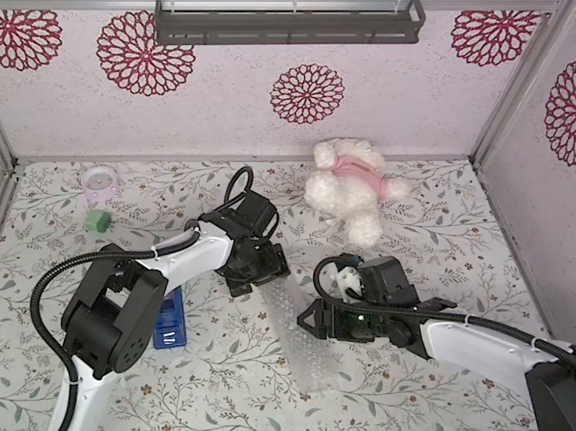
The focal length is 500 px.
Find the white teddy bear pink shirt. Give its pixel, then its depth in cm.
(349, 192), 105.4 cm
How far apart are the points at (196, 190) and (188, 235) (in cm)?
50.6
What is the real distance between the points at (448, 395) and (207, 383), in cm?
42.3
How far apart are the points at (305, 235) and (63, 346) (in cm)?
63.7
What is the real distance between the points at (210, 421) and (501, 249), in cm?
72.0
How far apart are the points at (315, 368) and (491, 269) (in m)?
0.473
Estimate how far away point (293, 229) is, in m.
1.103
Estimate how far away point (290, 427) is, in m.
0.838
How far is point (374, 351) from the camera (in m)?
0.923
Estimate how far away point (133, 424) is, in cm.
84.3
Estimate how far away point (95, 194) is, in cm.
113.0
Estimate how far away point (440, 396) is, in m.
0.871
